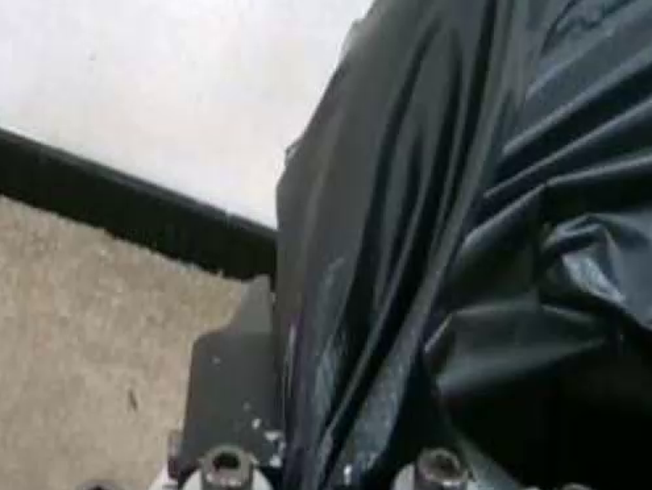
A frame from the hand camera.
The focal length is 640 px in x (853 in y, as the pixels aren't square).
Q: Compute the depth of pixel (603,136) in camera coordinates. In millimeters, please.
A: ~142 millimeters.
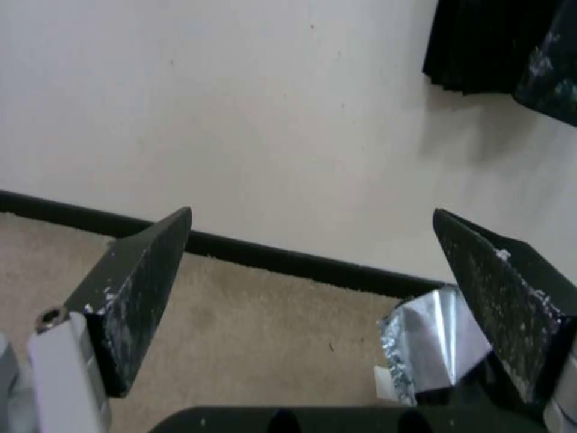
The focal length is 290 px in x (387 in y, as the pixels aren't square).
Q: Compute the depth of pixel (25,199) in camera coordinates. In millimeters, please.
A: ~765 millimeters.
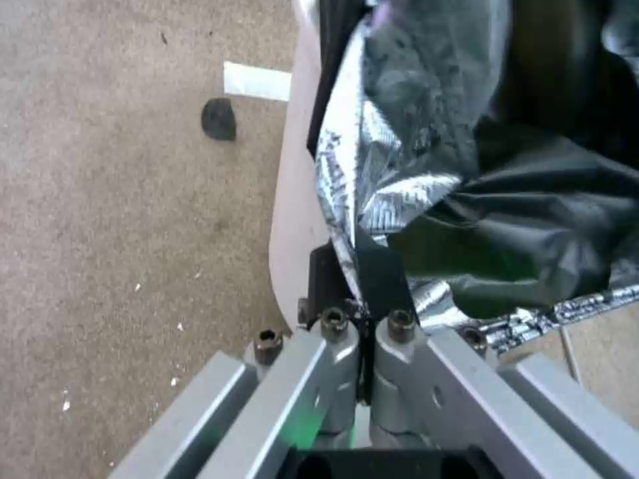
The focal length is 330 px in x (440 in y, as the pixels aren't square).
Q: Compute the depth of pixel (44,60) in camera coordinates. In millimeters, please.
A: ~419 millimeters.
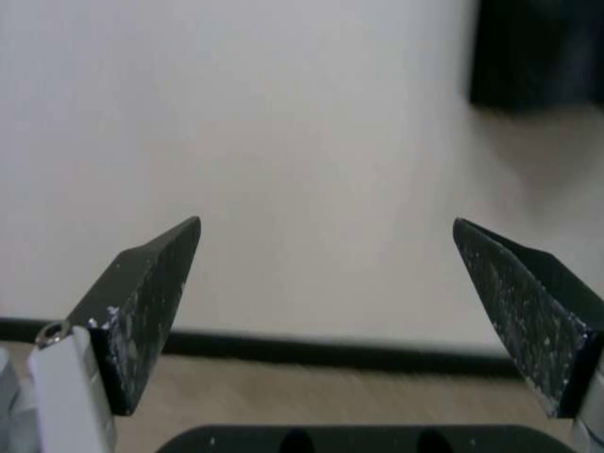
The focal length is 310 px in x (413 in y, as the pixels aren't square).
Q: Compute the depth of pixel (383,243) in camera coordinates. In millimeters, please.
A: ~517 millimeters.
